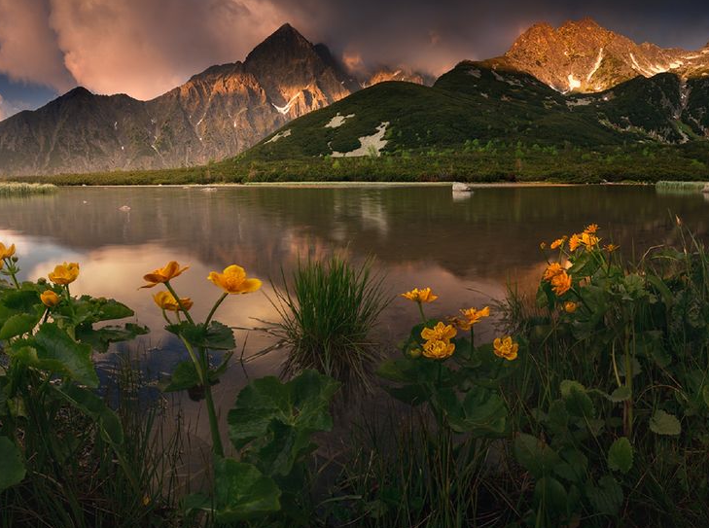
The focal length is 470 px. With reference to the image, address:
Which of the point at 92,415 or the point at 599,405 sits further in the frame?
the point at 599,405

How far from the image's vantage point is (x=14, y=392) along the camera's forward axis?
6.10 ft

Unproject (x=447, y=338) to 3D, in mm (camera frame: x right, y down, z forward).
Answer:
(440, 357, 2375)

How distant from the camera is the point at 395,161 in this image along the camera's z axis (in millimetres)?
71724

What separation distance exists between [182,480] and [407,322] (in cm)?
349

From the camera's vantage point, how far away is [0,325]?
201 centimetres

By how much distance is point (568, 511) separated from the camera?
2.07 metres

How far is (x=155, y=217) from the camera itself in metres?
18.1

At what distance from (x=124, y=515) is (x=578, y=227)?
49.5ft

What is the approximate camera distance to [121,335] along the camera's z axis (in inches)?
103

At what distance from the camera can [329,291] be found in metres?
4.75

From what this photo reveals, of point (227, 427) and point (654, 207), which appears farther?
point (654, 207)

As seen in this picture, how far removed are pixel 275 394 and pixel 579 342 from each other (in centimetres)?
262

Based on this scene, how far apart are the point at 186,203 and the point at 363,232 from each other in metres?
16.3

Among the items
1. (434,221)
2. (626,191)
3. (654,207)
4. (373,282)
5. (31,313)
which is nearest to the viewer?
(31,313)

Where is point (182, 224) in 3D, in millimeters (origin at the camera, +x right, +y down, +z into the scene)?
(-5992, -1384, 15761)

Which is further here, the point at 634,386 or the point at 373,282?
the point at 373,282

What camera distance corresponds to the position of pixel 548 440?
297 cm

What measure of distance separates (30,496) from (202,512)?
2.91ft

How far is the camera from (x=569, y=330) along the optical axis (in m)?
3.78

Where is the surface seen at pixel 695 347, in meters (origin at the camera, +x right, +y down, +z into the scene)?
(2.16, 0.52, 3.30)

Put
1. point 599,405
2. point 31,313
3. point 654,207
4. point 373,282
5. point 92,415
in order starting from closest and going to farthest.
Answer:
point 92,415 → point 31,313 → point 599,405 → point 373,282 → point 654,207

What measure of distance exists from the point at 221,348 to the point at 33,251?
34.6ft
